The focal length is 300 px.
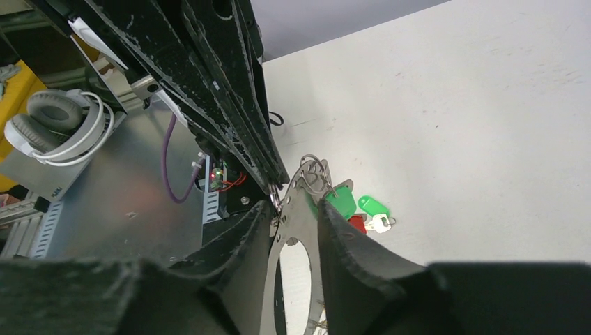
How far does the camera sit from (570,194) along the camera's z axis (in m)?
0.36

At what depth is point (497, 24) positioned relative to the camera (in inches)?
21.00

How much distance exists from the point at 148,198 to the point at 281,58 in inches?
15.74

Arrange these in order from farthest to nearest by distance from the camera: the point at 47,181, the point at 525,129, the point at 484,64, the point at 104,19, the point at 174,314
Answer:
1. the point at 47,181
2. the point at 484,64
3. the point at 525,129
4. the point at 104,19
5. the point at 174,314

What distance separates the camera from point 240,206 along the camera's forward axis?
488 millimetres

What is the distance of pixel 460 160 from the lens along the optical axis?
0.42 metres

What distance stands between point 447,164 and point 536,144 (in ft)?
0.38

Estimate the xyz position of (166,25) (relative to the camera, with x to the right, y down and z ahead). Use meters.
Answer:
(-0.049, -0.054, 0.112)

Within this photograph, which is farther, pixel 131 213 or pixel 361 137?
pixel 131 213

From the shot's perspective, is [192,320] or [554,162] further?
[554,162]

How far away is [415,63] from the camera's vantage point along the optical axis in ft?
1.78

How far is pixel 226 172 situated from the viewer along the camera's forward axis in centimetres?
53.4

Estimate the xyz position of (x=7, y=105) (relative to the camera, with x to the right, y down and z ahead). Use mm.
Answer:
(-1913, -431, 1977)

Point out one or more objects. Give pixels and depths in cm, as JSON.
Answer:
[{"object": "bright green cap", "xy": [373, 206], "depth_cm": 42.3}]

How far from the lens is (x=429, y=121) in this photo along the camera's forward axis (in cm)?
47.3

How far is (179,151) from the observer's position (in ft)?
1.99

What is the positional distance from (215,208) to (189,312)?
1.581 feet

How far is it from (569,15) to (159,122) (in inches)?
31.22
